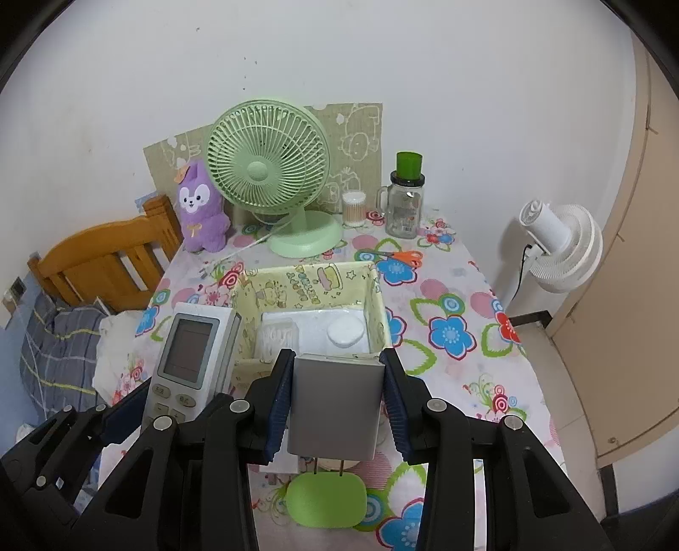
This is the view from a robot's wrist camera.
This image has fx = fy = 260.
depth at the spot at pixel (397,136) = 0.53m
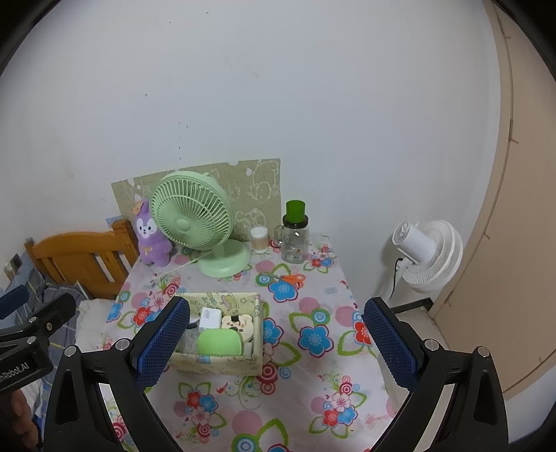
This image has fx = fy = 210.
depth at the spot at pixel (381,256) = 0.88m
